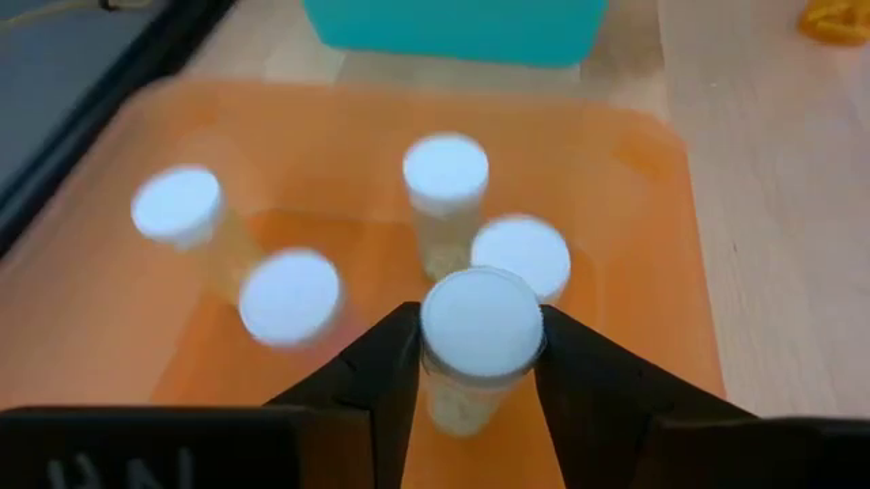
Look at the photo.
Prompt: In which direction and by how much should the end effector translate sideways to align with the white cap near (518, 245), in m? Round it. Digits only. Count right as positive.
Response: 0.01

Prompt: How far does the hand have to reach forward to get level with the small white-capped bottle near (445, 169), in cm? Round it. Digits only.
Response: 4

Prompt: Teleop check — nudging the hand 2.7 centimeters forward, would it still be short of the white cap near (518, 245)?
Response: No.

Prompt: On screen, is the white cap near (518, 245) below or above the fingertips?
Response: Above.

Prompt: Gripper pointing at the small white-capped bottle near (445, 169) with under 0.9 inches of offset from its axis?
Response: No.

